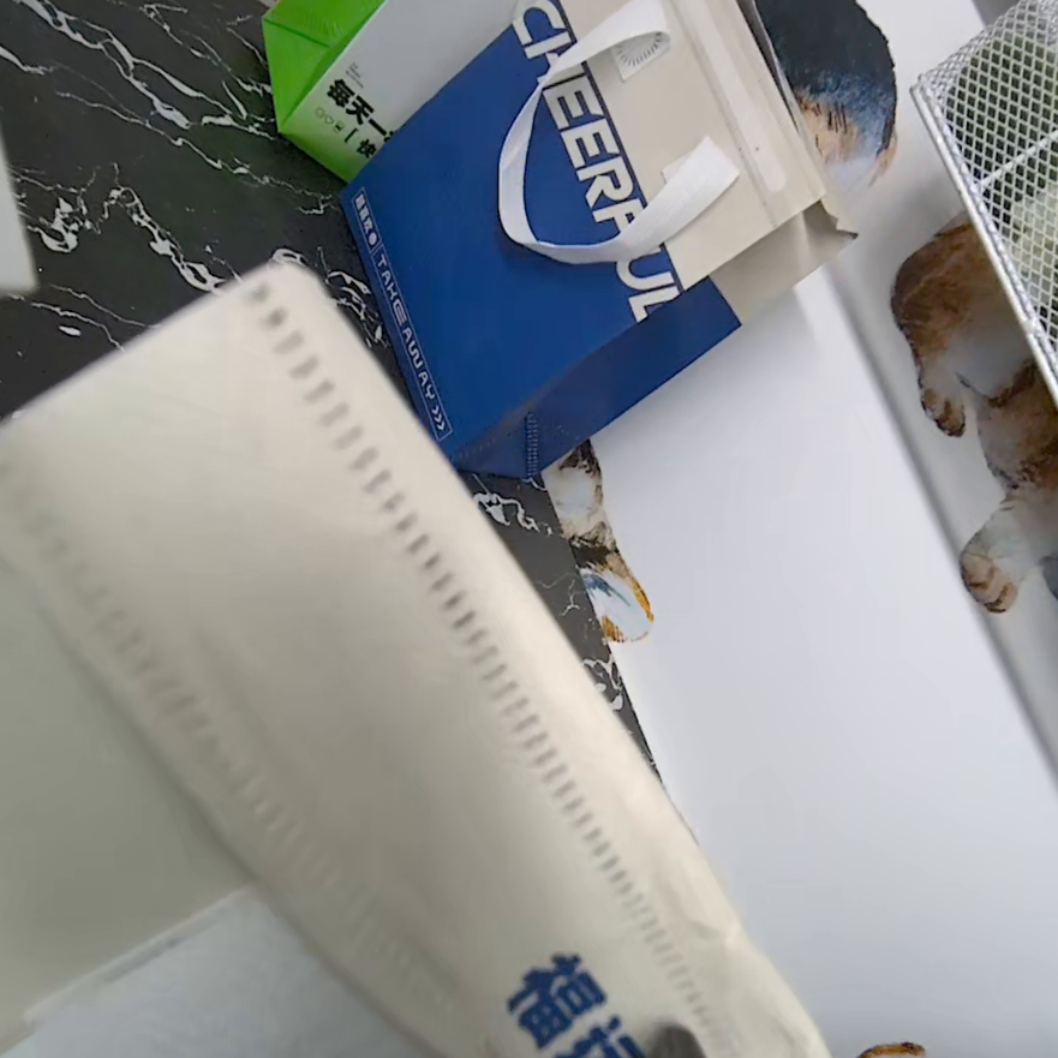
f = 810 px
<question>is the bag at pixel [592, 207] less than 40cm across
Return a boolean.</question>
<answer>True</answer>
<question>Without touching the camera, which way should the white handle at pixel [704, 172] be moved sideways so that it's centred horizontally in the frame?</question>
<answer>Left.</answer>
